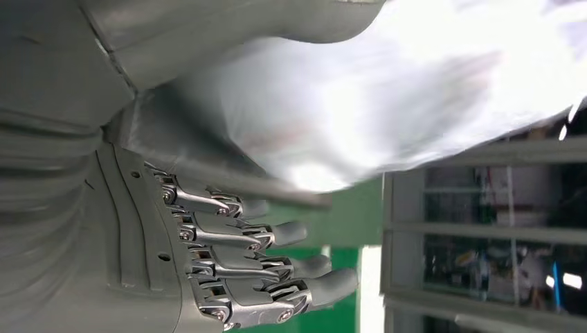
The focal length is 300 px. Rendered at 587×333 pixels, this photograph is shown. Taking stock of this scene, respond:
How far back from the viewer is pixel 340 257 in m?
0.654

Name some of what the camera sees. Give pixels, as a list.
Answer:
- blurred white parcel (387, 104)
